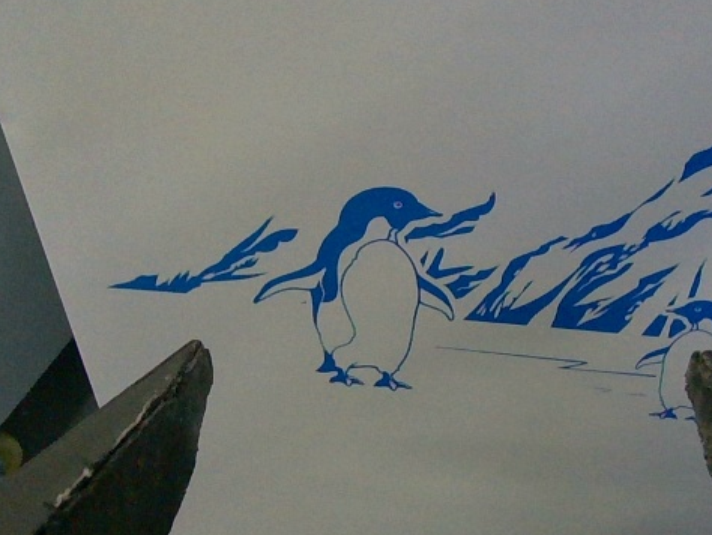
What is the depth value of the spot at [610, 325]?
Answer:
approximately 0.290 m
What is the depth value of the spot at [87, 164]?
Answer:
approximately 0.295 m
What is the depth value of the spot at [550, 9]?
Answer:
approximately 0.219 m
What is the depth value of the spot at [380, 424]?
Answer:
approximately 0.356 m
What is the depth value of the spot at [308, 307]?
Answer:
approximately 0.318 m
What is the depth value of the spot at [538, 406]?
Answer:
approximately 0.326 m
